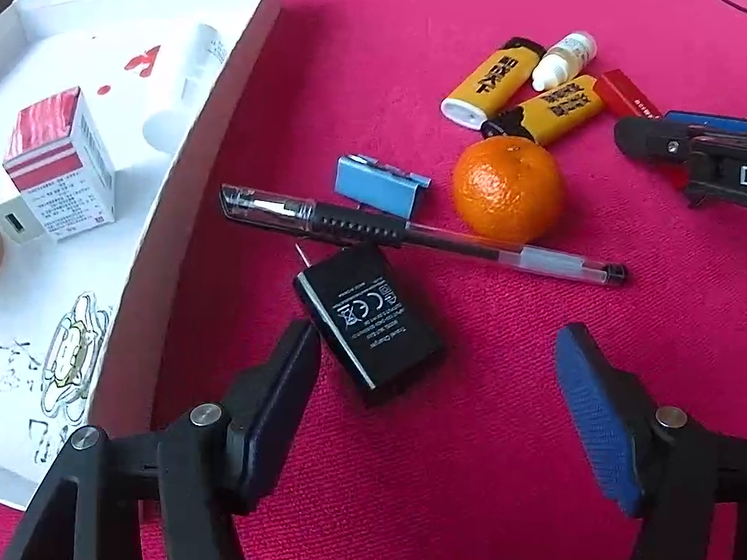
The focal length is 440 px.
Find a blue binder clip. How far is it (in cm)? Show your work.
Pixel: (379, 184)
Endpoints: (336, 170), (419, 200)
Apparent span = √((419 − 336)² + (200 − 170)²) = 88 px
Actual span ≈ 3.4 cm
Depth = focal length × actual span / apparent span = 440 × 3.4 / 88 = 17.0 cm
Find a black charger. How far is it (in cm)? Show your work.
Pixel: (370, 321)
Endpoints: (326, 259), (412, 378)
Apparent span = √((412 − 326)² + (378 − 259)²) = 147 px
Actual span ≈ 4.3 cm
Depth = focal length × actual span / apparent span = 440 × 4.3 / 147 = 12.9 cm
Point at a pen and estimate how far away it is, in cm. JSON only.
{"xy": [421, 238], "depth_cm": 14.3}
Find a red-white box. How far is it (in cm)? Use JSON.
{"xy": [58, 163], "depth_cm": 11.3}
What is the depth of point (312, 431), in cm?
11.7
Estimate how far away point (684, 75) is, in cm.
26.4
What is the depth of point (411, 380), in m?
0.122
